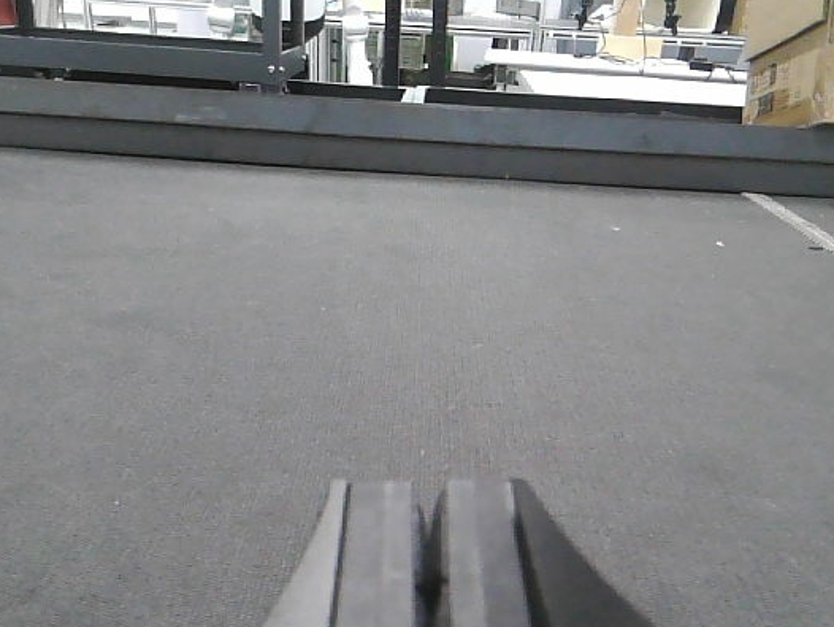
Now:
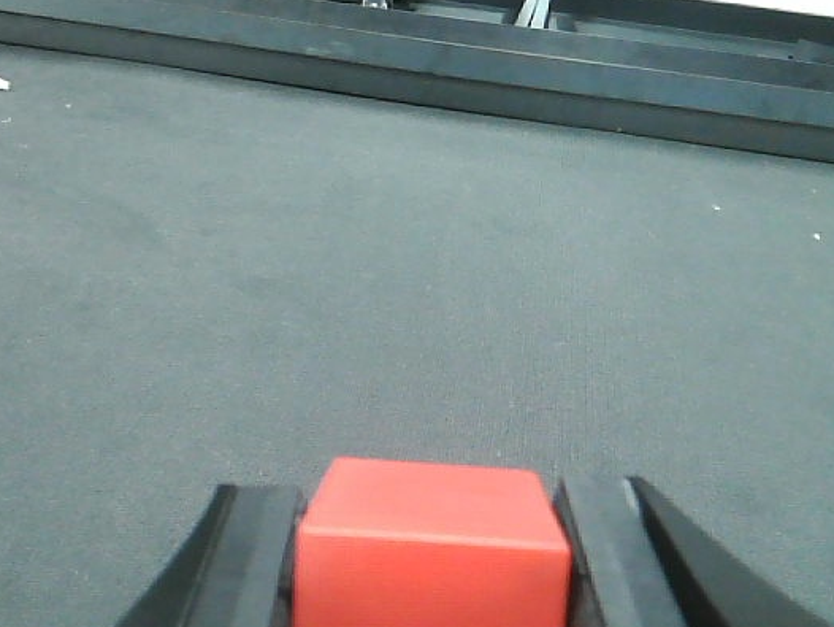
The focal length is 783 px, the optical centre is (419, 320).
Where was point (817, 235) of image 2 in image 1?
[719, 243]
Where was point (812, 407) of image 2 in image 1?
[759, 380]
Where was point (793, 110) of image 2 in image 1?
[672, 141]
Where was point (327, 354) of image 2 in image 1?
[205, 376]
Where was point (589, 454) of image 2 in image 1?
[527, 444]
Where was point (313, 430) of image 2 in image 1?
[188, 451]
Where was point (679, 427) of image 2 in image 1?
[623, 410]
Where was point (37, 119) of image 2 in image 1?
out of view
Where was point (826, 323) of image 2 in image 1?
[750, 310]
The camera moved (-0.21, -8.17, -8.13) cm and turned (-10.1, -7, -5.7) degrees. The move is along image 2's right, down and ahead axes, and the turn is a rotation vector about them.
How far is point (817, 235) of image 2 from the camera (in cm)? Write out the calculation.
Same point in image 1: (719, 243)
Lens distortion: small
Corrected for the turn = (719, 243) rotated by (10.1, 7, 5.7) degrees = (861, 129)
Disparity in y = 129 − 235 = -106 px
Pixels from centre = 129 − 320 = -191 px
Depth = (focal length × move down − pixels from centre × move ahead) ÷ disparity = (783 × (-8.17) − (-191) × (-8.13)) ÷ (-106) = (-6397.11 − 1552.83) ÷ (-106) = -7949.94 ÷ (-106) = 75.0 cm
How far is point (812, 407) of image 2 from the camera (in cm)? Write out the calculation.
Same point in image 1: (759, 380)
Lens distortion: small
Corrected for the turn = (759, 380) rotated by (10.1, 7, 5.7) degrees = (878, 282)
Disparity in y = 282 − 407 = -125 px
Pixels from centre = 282 − 320 = -38 px
Depth = (focal length × move down − pixels from centre × move ahead) ÷ disparity = (783 × (-8.17) − (-38) × (-8.13)) ÷ (-125) = (-6397.11 − 308.94) ÷ (-125) = -6706.05 ÷ (-125) = 53.6 cm
